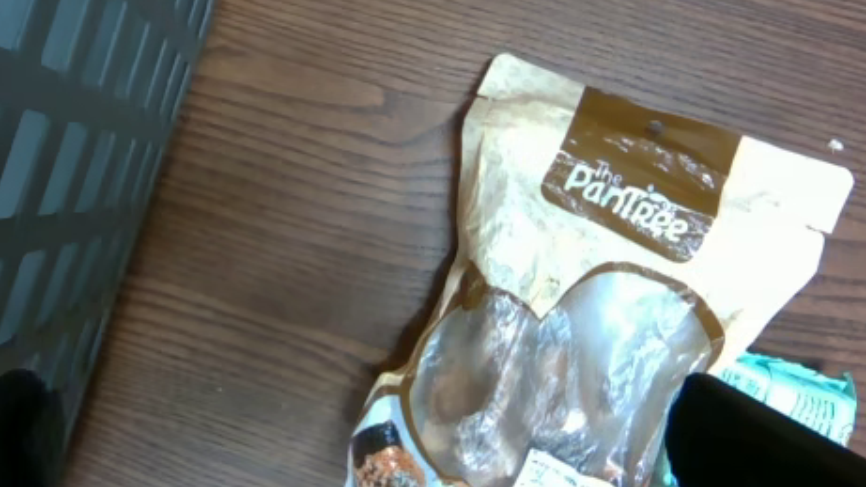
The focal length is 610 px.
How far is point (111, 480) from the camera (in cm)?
30.3
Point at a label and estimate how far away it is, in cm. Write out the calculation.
Pixel: (639, 168)
Endpoints: (567, 134), (719, 204)
Span in pixels = √((719 - 567)² + (204 - 134)²) = 167 px
True span ≈ 7.0 cm
Distance from the camera = focal length × true span / span in pixels = 610 × 7.0 / 167 = 25.6 cm
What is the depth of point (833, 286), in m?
0.290
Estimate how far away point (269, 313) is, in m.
0.302
